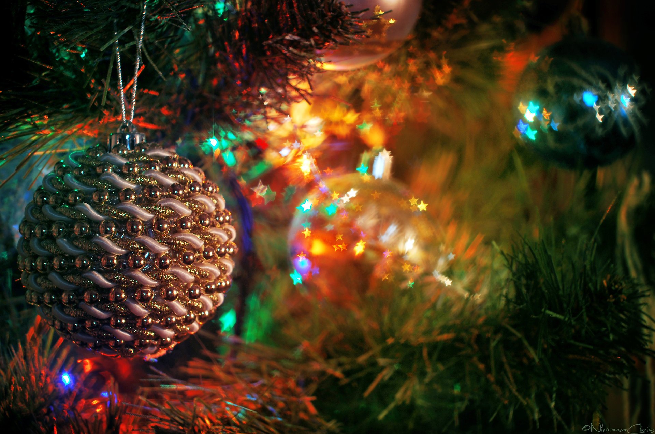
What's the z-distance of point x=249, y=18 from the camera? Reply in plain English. Point x=249, y=18 sits about 0.211 m away.
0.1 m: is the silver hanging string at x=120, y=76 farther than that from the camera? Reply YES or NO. YES
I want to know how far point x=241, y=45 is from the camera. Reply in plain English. Somewhere near 0.219 m.
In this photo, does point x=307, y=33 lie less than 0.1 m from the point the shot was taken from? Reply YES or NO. NO
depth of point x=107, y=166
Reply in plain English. 0.182 m, roughly.
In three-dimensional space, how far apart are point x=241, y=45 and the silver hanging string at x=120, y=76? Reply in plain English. Roughly 0.053 m in a straight line.
